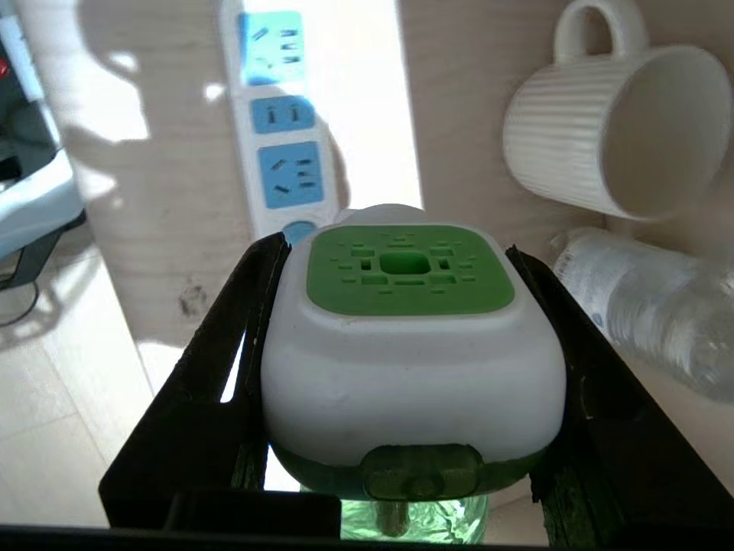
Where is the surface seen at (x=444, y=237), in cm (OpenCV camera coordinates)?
(1.6, -0.8, 10.1)

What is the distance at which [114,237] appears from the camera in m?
0.299

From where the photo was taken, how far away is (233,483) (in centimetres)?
6.5

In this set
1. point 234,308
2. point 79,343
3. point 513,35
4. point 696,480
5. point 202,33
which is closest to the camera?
point 696,480

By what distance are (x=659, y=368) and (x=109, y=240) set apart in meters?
0.342

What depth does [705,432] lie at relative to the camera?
13.93 inches

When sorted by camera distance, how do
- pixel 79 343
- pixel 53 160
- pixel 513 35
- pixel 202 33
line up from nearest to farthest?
1. pixel 202 33
2. pixel 513 35
3. pixel 53 160
4. pixel 79 343

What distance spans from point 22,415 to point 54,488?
21.5 centimetres

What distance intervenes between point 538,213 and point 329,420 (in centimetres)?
33.6

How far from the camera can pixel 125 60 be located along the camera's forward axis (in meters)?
0.259

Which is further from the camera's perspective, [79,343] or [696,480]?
[79,343]

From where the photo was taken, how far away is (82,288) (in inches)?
41.83

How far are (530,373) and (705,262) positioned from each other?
0.272 meters

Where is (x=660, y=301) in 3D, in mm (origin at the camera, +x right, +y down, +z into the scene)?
(168, 15, 285)

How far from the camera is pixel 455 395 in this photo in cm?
7.3

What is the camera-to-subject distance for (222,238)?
304 millimetres

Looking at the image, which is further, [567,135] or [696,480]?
[567,135]

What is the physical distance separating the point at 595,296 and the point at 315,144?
0.670 ft

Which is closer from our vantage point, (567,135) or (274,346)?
(274,346)

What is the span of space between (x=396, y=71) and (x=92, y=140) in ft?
0.608

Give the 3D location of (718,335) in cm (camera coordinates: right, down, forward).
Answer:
(18.2, 3.1, 25.7)

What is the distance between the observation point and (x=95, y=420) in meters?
1.159

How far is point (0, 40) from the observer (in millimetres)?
680
